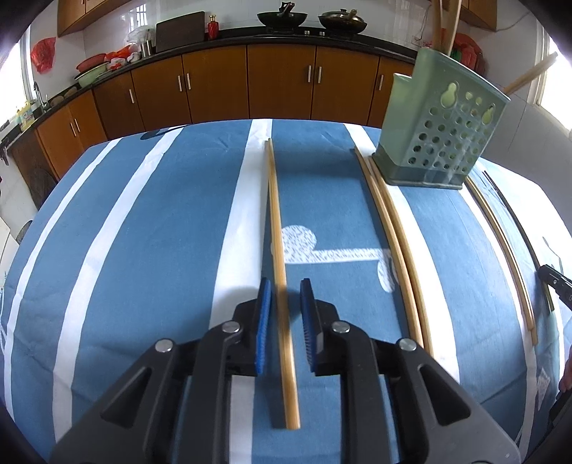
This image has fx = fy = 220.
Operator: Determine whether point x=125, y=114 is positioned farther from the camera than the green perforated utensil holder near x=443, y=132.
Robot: Yes
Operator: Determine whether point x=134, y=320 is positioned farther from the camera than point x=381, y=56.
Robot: No
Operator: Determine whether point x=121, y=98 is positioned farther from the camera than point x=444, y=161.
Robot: Yes
